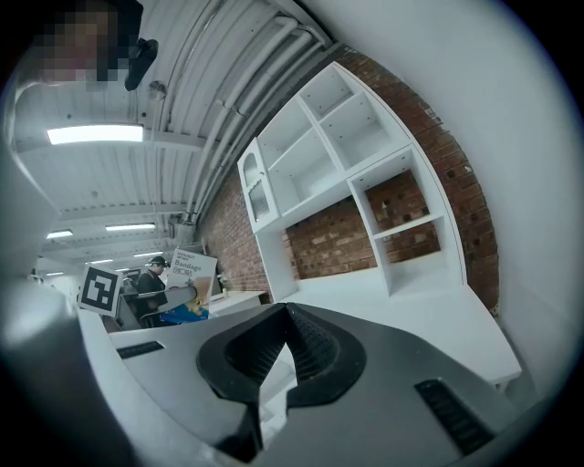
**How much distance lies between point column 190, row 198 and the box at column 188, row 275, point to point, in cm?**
248.7

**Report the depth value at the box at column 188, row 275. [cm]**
22.0

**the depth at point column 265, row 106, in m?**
1.182

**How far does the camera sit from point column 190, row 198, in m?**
2.036

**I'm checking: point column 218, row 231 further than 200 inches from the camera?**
no

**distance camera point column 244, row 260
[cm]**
169.6

